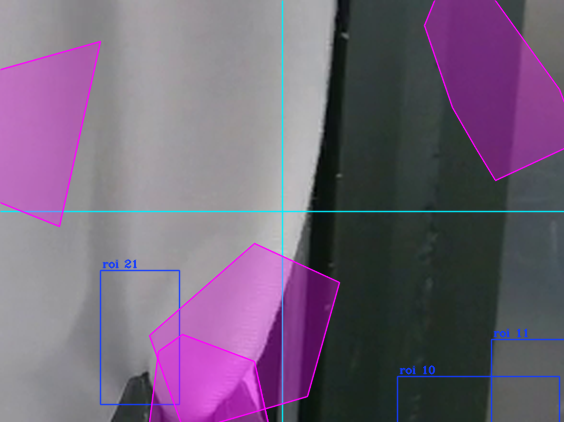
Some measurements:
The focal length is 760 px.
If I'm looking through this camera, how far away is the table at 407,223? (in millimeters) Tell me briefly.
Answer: I'd estimate 312 mm.
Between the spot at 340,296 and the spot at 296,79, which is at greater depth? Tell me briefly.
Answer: the spot at 340,296
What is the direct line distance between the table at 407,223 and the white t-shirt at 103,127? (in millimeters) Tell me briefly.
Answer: I'd say 185 mm.
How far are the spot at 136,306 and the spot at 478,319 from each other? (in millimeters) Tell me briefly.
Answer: About 257 mm apart.
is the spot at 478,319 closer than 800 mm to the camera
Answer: Yes
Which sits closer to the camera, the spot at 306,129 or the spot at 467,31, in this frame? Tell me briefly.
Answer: The spot at 306,129 is in front.
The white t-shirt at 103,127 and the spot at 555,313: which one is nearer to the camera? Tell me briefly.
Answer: Should be the white t-shirt at 103,127.
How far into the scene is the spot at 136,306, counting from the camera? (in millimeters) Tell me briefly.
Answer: The spot at 136,306 sits about 137 mm away.
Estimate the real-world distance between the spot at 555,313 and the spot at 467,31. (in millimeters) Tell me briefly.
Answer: 181 mm
